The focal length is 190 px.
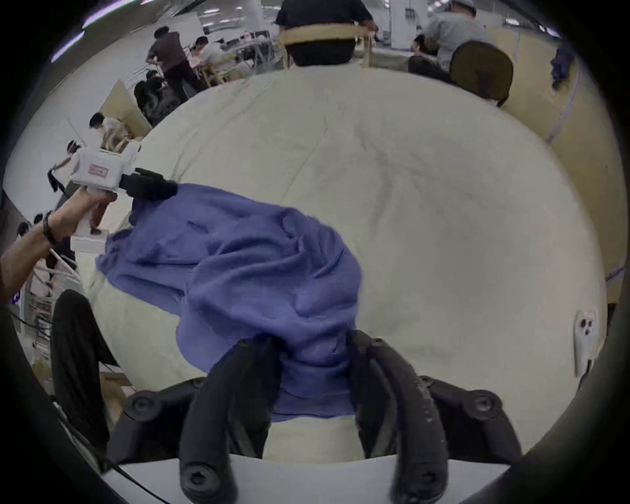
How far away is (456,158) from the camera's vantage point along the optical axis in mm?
195

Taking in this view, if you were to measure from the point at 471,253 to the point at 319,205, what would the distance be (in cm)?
16.6

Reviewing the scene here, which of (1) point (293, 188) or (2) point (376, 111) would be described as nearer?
(1) point (293, 188)

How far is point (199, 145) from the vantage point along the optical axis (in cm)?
30.9

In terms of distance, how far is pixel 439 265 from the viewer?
0.144 m

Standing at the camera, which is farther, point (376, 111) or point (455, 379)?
point (376, 111)

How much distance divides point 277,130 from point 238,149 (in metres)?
0.073

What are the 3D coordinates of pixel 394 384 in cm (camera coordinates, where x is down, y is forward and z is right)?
(5.3, 5.8, 3.1)

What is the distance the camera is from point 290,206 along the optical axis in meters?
0.194

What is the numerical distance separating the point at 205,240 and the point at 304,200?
11.1cm

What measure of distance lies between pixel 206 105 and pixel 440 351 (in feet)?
2.884

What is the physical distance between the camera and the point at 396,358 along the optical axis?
72mm

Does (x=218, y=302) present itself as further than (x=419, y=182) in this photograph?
No

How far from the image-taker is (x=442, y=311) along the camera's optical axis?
0.129 metres

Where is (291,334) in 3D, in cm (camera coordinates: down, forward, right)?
(4.6, 9.7, -1.3)

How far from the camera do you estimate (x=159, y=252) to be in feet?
0.586

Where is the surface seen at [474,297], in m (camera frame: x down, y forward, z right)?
(0.041, 0.126, 0.145)

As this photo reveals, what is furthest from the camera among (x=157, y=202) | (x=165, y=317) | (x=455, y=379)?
(x=157, y=202)

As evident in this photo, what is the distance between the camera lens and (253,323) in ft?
0.336

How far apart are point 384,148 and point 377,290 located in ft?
0.622

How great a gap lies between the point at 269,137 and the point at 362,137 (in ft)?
0.490

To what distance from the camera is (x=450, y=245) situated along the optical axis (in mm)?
149

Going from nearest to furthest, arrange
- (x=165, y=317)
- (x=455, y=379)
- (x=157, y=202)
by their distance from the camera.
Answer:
(x=455, y=379) → (x=165, y=317) → (x=157, y=202)
